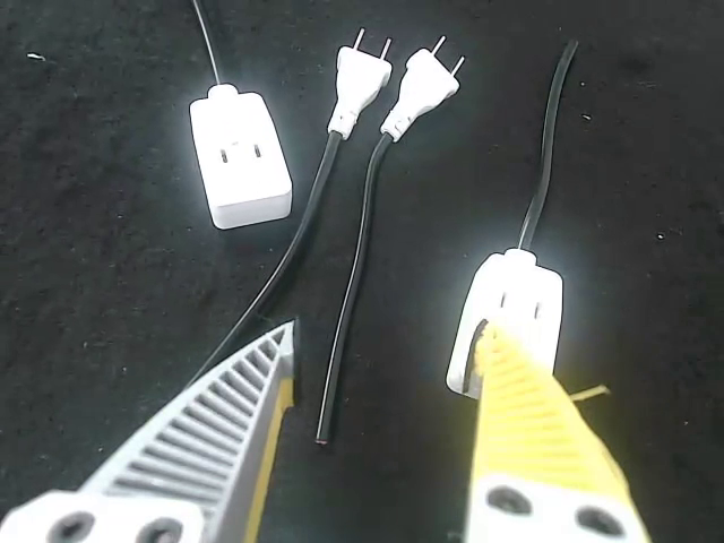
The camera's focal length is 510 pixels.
| estimated depth of pixel (345, 394) | 180 mm |
| pixel (80, 248) depth (from camera) | 196 mm |
| depth reading for pixel (353, 250) | 206 mm |
| nearer the camera, pixel (558, 127) or pixel (338, 244) | Pixel (338, 244) |
